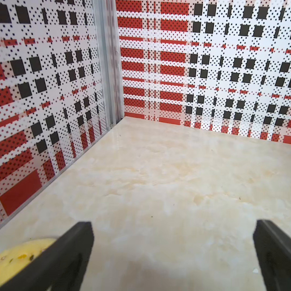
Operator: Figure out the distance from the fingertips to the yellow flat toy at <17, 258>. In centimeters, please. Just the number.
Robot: 19.9
